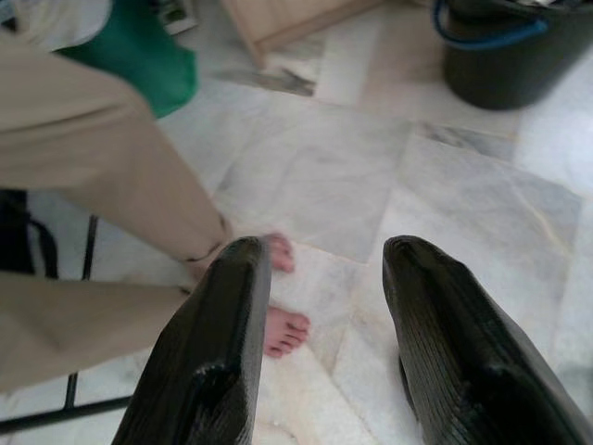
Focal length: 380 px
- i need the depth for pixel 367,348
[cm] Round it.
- 69cm
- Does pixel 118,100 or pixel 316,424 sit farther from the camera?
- Pixel 316,424
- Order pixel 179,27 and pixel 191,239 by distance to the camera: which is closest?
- Pixel 191,239
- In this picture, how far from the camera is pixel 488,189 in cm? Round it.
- 73cm
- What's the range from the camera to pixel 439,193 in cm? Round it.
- 75cm
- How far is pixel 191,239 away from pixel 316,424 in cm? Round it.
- 40cm
